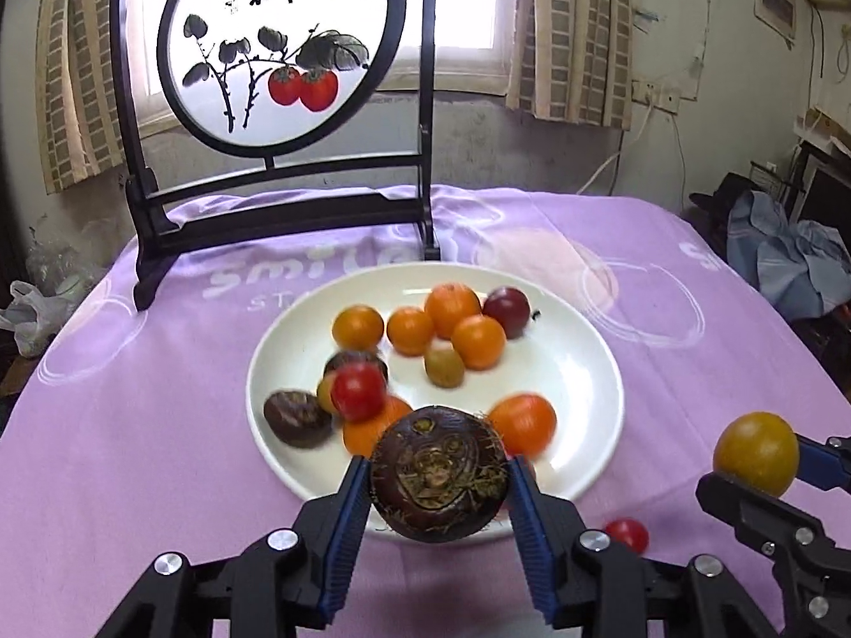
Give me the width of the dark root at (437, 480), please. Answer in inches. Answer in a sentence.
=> In reality, the dark root at (437, 480) is 1.6 inches wide.
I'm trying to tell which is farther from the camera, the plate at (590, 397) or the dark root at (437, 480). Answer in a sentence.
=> From the camera's viewpoint, the farther of the plate at (590, 397) and the dark root at (437, 480) is the plate.
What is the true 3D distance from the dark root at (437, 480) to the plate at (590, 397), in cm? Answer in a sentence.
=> The 3D distance between the dark root at (437, 480) and the plate at (590, 397) comes to 19.0 centimetres.
